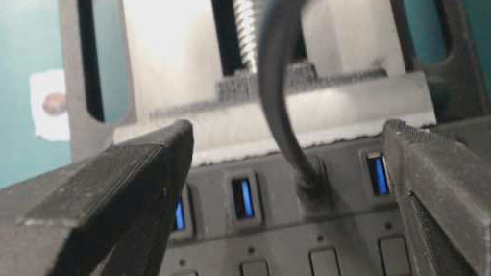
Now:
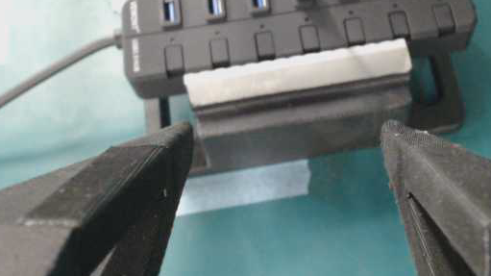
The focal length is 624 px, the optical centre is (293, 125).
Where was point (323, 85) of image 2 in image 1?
out of view
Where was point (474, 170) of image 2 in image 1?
on the gripper
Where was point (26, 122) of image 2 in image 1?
out of view
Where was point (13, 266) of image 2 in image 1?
on the gripper
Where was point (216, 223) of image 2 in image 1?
out of view
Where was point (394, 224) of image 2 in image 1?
out of view
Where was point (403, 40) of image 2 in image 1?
out of view
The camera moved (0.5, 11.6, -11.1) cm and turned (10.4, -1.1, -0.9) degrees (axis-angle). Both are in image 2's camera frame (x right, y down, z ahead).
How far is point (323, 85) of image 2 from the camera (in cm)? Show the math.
Same point in image 1: out of view, so can't triangulate
Depth by eye ≈ 27.6 cm
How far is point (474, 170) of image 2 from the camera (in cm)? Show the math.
Same point in image 1: it moves with the camera, so can't triangulate
Depth by eye ≈ 10.6 cm
